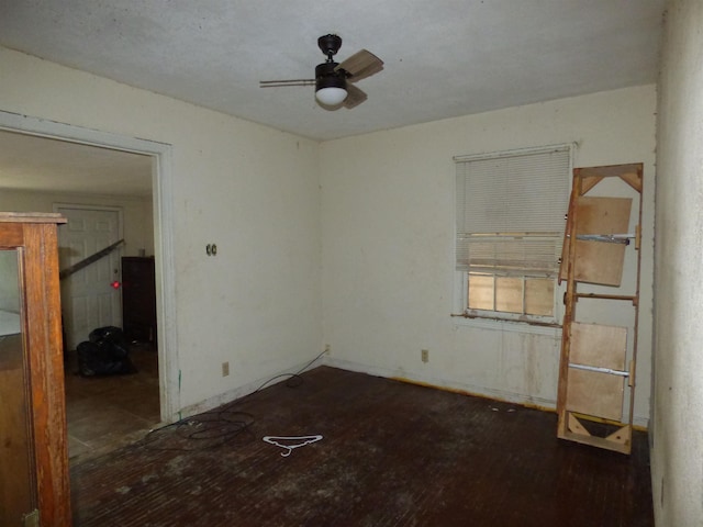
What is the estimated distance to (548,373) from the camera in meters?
3.48

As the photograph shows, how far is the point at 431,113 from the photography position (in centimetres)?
368

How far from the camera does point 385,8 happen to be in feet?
6.50

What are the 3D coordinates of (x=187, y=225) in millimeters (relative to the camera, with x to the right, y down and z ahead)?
(-1337, -309, 3359)

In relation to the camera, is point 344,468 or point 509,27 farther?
point 344,468

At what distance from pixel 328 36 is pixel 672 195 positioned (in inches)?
70.4

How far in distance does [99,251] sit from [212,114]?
4.16m

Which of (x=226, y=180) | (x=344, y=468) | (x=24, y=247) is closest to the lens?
(x=24, y=247)

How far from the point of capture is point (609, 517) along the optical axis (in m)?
2.15

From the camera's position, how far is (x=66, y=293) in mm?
6066

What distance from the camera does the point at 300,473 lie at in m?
2.56

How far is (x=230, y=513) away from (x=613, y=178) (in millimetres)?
3413

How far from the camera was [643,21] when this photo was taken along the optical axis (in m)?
2.13

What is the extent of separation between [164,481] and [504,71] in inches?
134

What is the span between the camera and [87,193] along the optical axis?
6223 millimetres

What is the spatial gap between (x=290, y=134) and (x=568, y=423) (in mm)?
3589

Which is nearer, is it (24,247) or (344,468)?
(24,247)

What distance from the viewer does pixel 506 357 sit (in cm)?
367

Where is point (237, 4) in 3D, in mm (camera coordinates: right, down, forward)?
(-536, -1219, 1943)

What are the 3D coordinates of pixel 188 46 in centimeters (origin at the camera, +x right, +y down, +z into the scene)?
(-93, -124, 236)

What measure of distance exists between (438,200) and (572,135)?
1207mm

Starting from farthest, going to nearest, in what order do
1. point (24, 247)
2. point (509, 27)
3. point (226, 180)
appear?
1. point (226, 180)
2. point (509, 27)
3. point (24, 247)

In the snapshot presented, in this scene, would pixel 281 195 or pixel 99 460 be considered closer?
pixel 99 460
